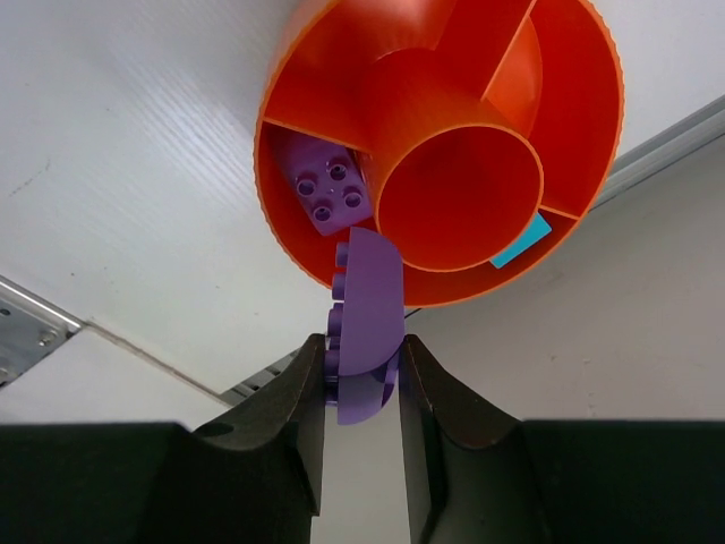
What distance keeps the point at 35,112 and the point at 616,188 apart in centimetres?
37.8

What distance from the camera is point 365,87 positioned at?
0.661 feet

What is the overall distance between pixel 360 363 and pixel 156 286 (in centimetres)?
23.7

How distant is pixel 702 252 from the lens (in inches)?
11.82

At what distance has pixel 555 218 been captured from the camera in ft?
0.692

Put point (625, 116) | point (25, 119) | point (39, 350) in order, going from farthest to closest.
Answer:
point (39, 350), point (625, 116), point (25, 119)

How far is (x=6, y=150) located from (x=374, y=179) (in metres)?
0.217

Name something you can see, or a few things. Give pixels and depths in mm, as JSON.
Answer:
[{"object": "purple lego", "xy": [368, 299], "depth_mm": 138}, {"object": "tub", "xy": [330, 47], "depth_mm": 204}]

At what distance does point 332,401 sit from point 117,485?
100mm

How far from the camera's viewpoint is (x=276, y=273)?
0.317m

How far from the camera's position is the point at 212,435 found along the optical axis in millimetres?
68

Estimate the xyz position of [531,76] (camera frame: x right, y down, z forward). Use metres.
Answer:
(0.081, -0.101, 0.222)

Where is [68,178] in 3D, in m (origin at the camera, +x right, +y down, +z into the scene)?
(-0.173, -0.057, 0.252)

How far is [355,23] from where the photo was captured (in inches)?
7.94

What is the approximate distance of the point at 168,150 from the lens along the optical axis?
0.820 feet

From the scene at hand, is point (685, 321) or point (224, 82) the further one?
point (685, 321)

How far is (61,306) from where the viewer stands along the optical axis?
1.015ft

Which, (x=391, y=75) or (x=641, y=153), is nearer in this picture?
(x=391, y=75)
